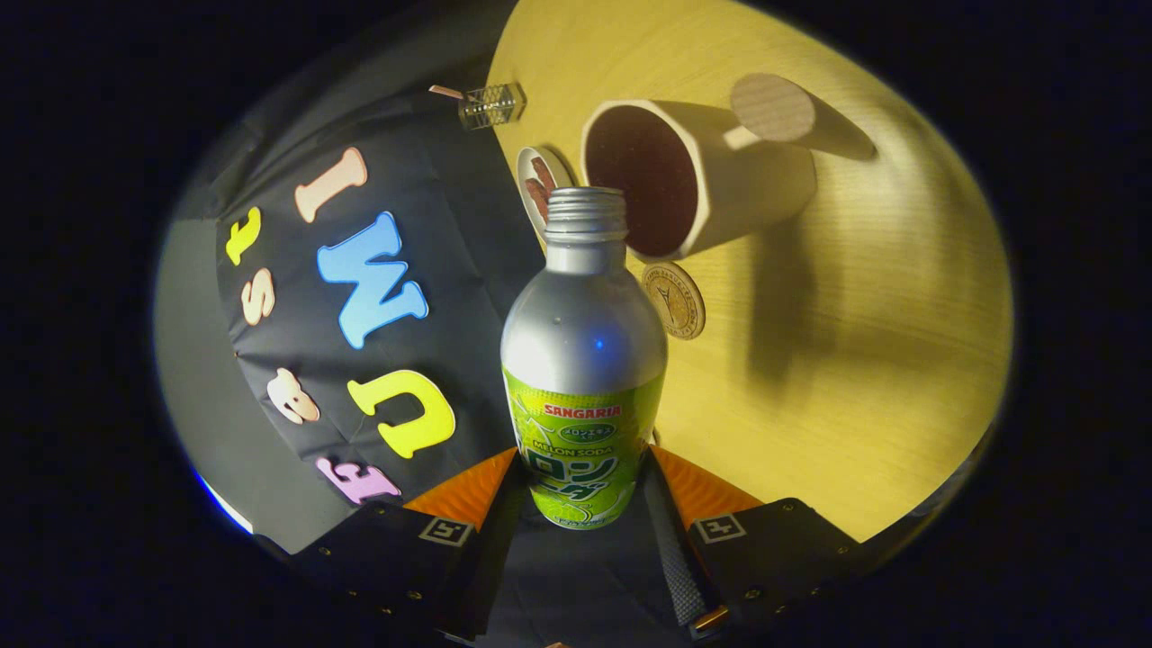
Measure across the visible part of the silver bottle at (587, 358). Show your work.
True span: about 5.6 cm
Edges: (501, 341), (663, 373)
Apparent span = sqrt((663 - 501)^2 + (373 - 341)^2) = 165 px
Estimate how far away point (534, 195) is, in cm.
47.8
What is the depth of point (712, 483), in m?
0.098
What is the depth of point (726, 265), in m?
0.209
